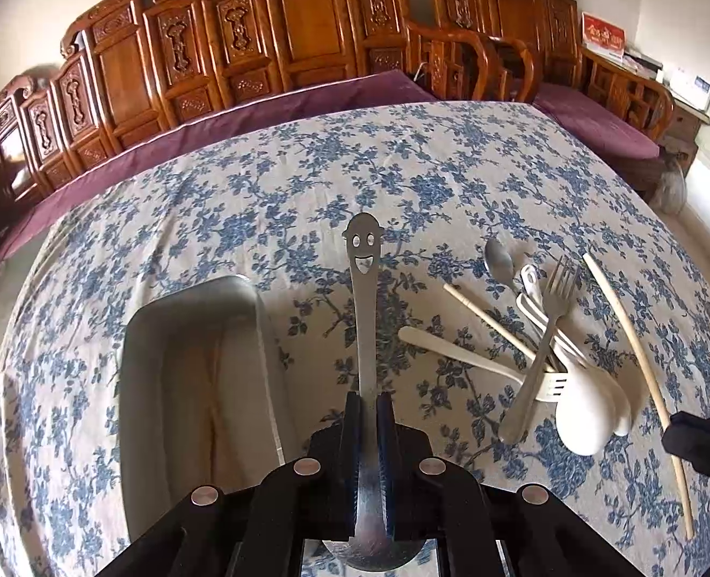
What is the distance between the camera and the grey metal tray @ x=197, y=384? Roughly 9.6 inches from the viewpoint.
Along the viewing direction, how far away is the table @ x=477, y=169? The depth is 15.6 inches.
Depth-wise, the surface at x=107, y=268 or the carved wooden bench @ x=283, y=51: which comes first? It's the surface at x=107, y=268.
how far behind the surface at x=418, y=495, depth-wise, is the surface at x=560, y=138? Something like 15.7 inches.
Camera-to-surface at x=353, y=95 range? 34.2 inches or so.
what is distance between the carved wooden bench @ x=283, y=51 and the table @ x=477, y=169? Straight line: 36.7 inches.
